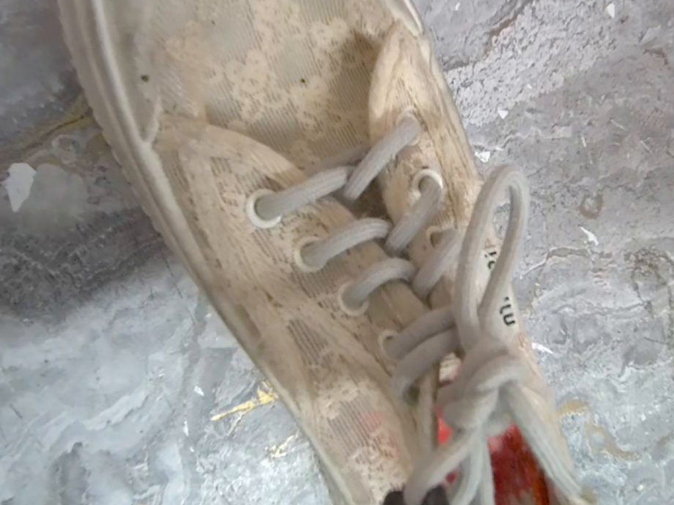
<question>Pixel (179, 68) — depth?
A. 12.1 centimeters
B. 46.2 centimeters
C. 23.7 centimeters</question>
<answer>A</answer>
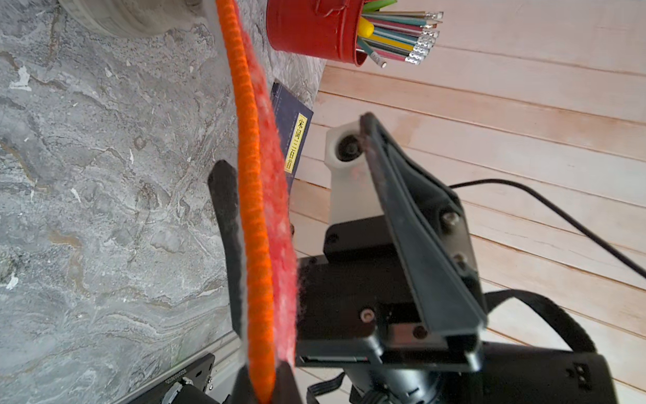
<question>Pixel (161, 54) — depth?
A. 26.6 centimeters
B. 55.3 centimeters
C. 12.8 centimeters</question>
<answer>A</answer>
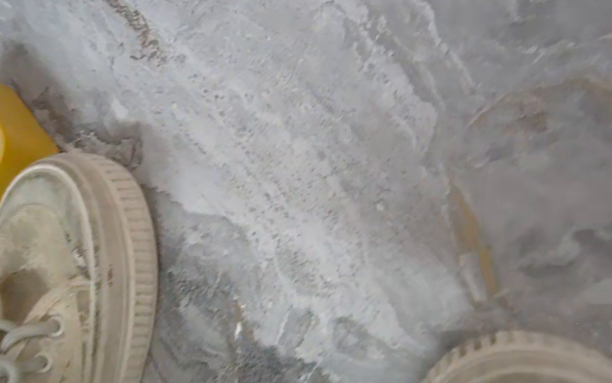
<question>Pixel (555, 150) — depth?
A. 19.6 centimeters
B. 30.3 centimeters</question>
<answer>A</answer>
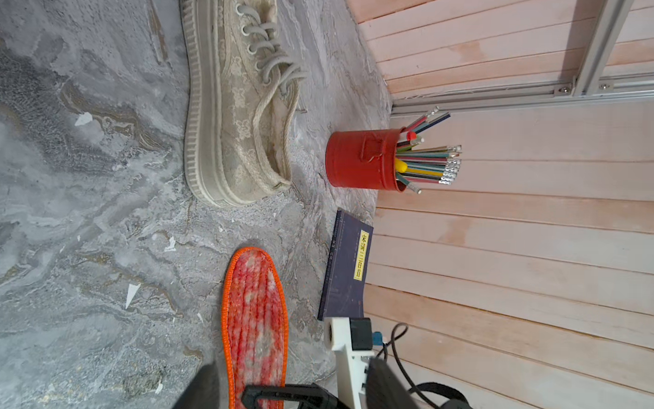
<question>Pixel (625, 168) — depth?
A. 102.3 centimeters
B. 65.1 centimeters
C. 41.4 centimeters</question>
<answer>B</answer>
